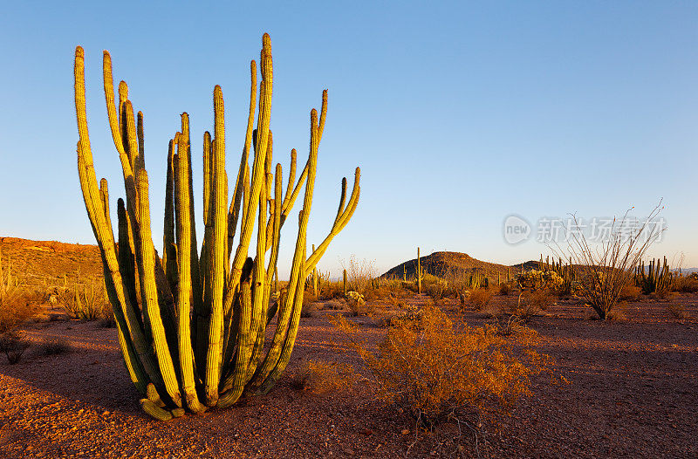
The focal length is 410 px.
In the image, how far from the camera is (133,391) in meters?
5.12

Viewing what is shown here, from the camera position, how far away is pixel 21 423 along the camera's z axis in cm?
410

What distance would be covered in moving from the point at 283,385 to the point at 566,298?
15589 millimetres

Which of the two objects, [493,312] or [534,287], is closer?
[493,312]

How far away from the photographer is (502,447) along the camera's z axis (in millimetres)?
3469

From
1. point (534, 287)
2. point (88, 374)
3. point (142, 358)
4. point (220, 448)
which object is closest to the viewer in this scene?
point (220, 448)

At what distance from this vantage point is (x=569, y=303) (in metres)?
15.8

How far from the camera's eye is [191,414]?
418cm

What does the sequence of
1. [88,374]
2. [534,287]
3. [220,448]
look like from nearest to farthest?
1. [220,448]
2. [88,374]
3. [534,287]

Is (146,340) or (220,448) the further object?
(146,340)

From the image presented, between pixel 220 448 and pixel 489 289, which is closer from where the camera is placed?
pixel 220 448

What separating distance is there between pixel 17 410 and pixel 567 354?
313 inches

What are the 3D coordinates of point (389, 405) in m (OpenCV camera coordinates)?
(0.43, 1.86, 4.36)

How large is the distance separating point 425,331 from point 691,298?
18.8m

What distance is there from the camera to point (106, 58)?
4.14 metres

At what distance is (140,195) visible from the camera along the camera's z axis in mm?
3787

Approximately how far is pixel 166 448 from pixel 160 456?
0.50 feet

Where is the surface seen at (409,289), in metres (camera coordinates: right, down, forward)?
(3.35, 3.30, 22.84)

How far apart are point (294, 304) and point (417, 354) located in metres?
1.56

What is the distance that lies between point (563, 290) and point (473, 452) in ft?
55.0

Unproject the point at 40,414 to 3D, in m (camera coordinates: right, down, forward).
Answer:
(-3.24, 1.94, 4.34)

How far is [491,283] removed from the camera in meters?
27.6

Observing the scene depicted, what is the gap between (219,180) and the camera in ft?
12.9
